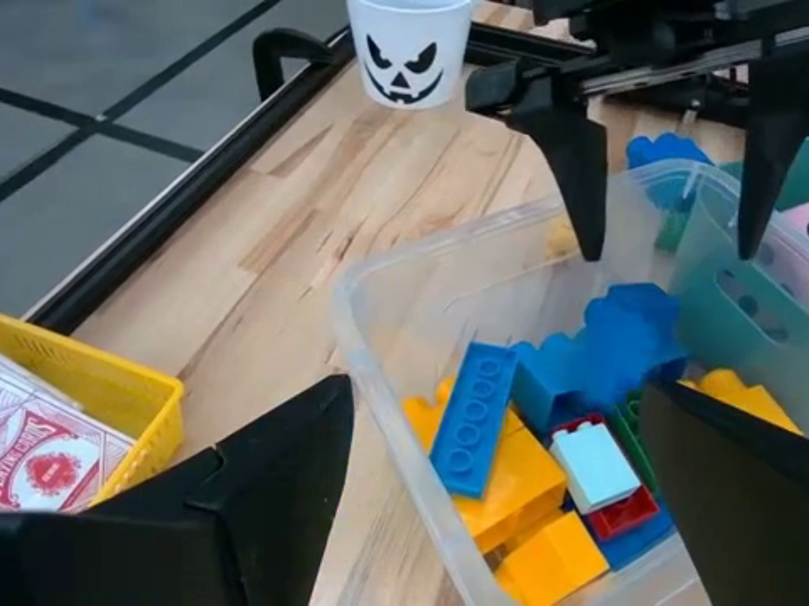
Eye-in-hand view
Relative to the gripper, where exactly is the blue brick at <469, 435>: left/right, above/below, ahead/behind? Left 0.3 cm, down 11.2 cm, forward 16.1 cm
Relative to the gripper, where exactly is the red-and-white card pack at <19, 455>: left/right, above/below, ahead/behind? Left 24.2 cm, down 11.6 cm, forward 14.6 cm
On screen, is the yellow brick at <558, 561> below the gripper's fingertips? Yes
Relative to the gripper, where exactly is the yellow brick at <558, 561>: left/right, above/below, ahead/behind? Right 4.1 cm, down 15.5 cm, forward 11.4 cm
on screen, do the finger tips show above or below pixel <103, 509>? Above
